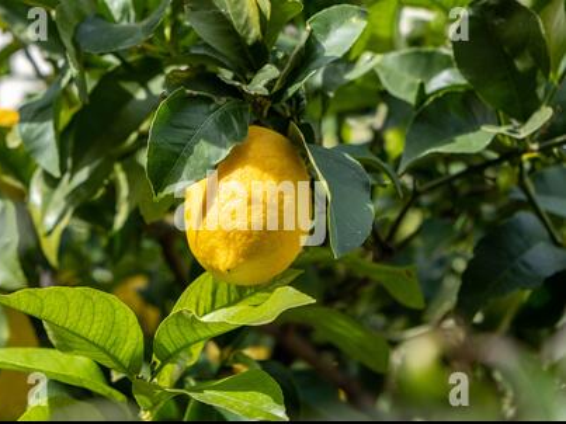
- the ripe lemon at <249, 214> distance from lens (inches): 28.7
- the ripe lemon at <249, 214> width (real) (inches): 2.5
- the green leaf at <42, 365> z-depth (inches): 30.1
